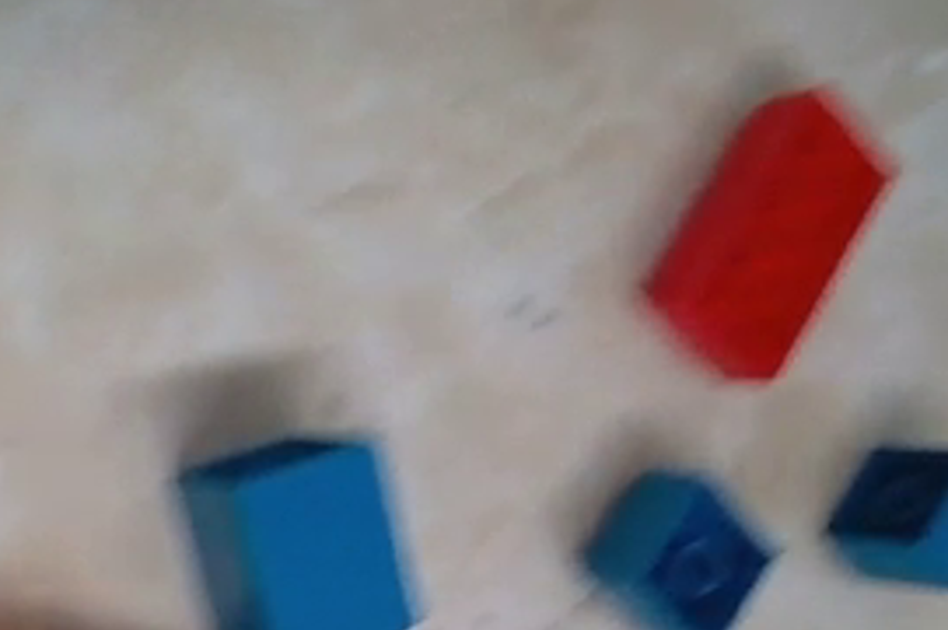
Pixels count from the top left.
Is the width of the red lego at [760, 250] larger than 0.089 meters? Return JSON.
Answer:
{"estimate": false}
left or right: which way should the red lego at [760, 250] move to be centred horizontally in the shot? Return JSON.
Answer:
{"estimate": "left"}
